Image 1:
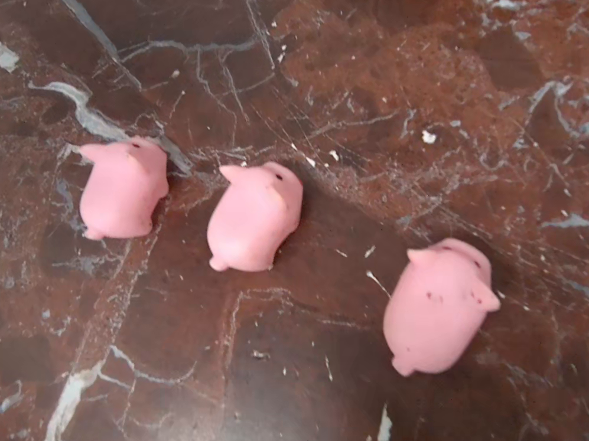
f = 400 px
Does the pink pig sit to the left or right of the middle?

right

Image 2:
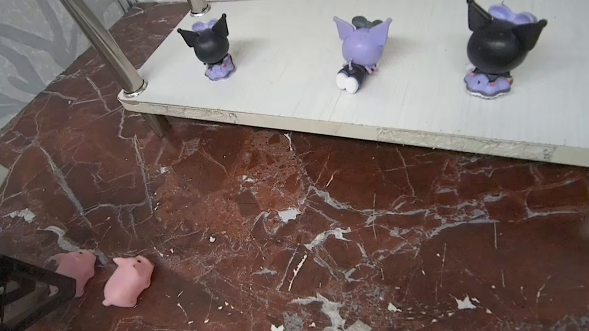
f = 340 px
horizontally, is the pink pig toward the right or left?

left

